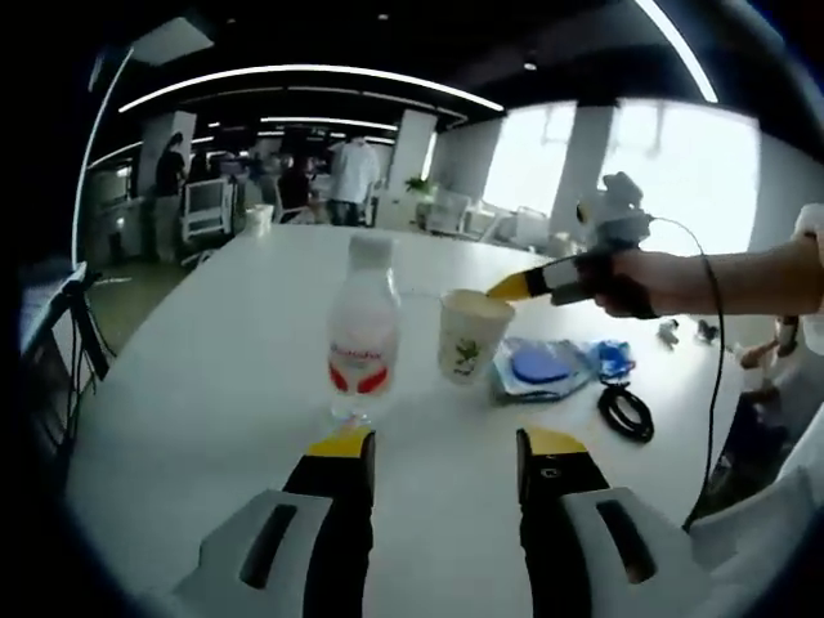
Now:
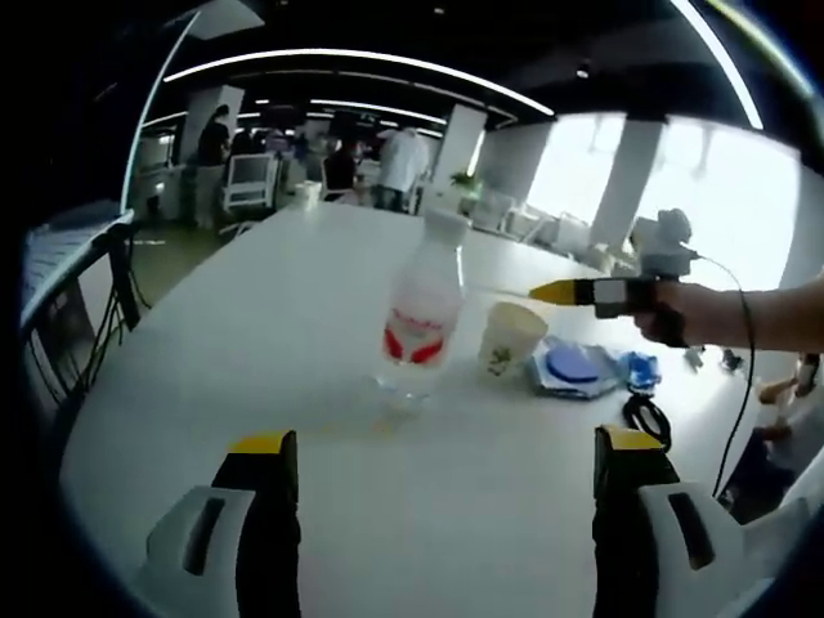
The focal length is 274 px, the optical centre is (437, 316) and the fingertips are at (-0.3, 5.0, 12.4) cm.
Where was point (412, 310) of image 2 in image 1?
[349, 343]
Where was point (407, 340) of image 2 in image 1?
[350, 372]
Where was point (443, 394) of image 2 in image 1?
[404, 415]
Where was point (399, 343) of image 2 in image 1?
[342, 376]
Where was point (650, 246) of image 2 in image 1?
[600, 215]
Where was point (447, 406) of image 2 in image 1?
[409, 426]
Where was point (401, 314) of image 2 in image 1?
[338, 348]
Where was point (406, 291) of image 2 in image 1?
[340, 324]
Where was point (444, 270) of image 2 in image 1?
[376, 296]
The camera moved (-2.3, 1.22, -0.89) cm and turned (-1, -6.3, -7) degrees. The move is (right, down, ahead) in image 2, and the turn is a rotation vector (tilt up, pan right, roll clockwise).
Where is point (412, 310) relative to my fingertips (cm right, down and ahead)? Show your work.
Match in image 1: (349, 343)
Lens distortion: too large to triangulate
Depth ≈ 18.9 cm
Right of the camera = (x − centre x) × depth / focal length = (412 − 437) × 18.9 / 274 = -1.7 cm
Down from the camera = (y − centre y) × depth / focal length = (310 − 316) × 18.9 / 274 = -0.4 cm
From the fingertips = (right, down, depth) − fingertips = (-1.7, -0.4, 18.9) − (-0.3, 5.0, 12.4) = (-1.4, -5.4, 6.5) cm
Between the fingers? no
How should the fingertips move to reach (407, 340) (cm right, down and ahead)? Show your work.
Match in image 1: (350, 372)
Lens distortion: too large to triangulate
Depth ≈ 20.0 cm
Right of the camera = (x − centre x) × depth / focal length = (407 − 437) × 20.0 / 274 = -2.2 cm
Down from the camera = (y − centre y) × depth / focal length = (340 − 316) × 20.0 / 274 = 1.8 cm
From the fingertips = (right, down, depth) − fingertips = (-2.2, 1.8, 20.0) − (-0.3, 5.0, 12.4) = (-1.9, -3.2, 7.6) cm
Between the fingers? no
